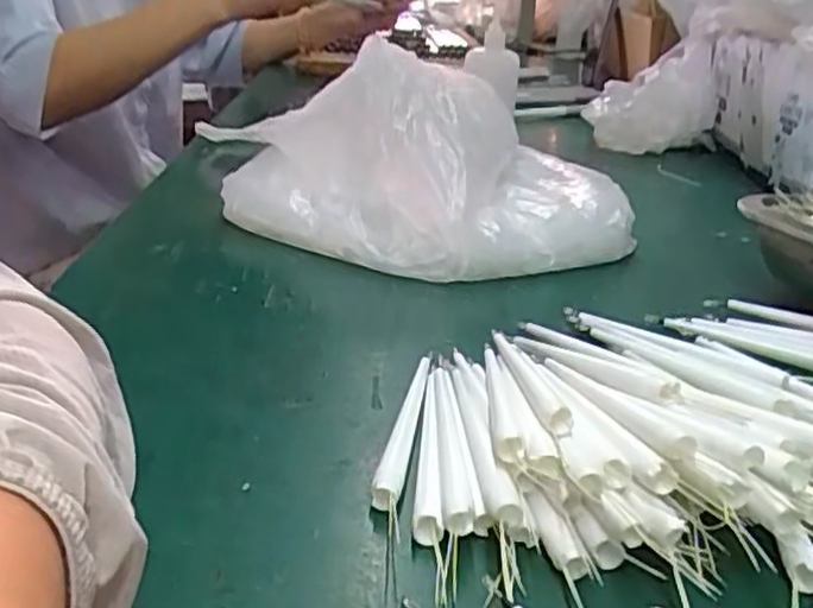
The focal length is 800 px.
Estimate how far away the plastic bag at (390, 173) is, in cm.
60.1
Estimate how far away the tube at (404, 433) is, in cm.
34.4
